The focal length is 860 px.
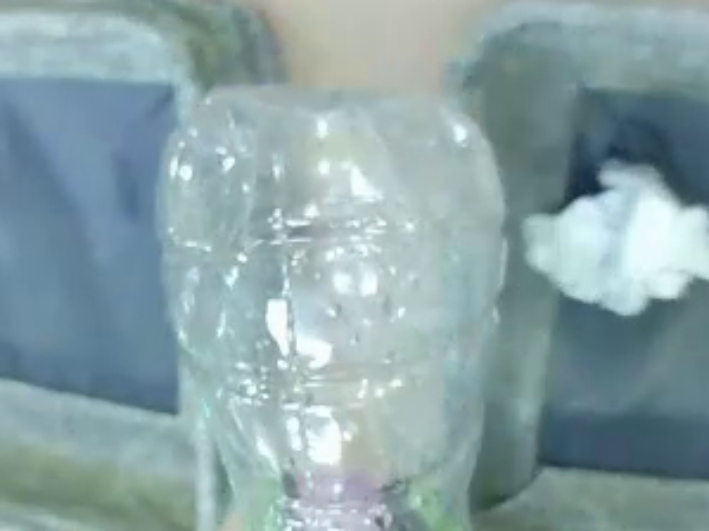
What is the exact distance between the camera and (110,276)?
1.233ft

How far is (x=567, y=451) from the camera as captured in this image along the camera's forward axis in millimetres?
347

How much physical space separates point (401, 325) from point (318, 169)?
1.02 inches

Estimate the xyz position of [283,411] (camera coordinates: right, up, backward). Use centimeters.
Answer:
(-1.0, -2.1, -12.3)

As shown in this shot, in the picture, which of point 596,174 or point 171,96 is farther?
point 171,96

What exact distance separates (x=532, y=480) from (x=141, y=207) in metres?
0.201

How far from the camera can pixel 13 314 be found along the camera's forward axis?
0.398m

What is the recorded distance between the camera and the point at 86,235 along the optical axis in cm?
37.3

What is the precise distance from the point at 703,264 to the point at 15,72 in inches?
11.38

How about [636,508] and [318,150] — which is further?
[636,508]

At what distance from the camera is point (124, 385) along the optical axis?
0.394m

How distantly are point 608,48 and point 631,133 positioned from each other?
66 mm

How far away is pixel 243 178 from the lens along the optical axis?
5.12 inches

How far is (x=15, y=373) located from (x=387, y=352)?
33.8 cm

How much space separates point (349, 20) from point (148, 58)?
0.082 metres

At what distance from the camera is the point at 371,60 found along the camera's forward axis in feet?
1.060

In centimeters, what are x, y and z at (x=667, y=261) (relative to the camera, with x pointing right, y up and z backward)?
(10.4, 0.2, -27.6)

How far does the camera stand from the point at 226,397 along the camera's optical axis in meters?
0.128

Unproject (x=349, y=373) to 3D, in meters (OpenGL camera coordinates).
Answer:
(-0.001, -0.015, -0.123)

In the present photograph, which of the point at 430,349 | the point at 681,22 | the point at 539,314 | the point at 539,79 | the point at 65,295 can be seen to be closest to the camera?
the point at 430,349

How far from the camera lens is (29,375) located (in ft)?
1.336

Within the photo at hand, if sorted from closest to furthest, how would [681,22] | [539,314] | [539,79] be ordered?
[681,22] → [539,79] → [539,314]
